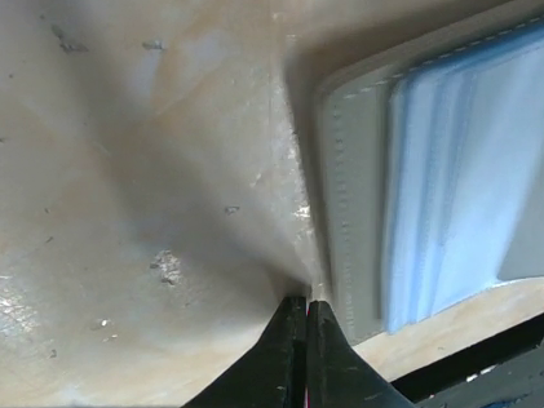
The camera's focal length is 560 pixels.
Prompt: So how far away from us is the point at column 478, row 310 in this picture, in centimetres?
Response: It's roughly 20.3 cm from the lens.

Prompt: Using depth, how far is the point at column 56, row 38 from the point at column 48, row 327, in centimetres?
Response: Just about 6.5 cm.

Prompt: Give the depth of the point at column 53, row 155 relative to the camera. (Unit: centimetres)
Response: The camera is 8.8 cm from the point at column 53, row 155.

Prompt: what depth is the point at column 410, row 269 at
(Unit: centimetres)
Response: Approximately 14.2 cm.

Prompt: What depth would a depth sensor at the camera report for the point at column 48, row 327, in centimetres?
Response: About 11.7 cm from the camera.

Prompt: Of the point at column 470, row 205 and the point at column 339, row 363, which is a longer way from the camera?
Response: The point at column 470, row 205 is the farther one.

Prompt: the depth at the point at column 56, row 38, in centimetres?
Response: About 7.6 cm.

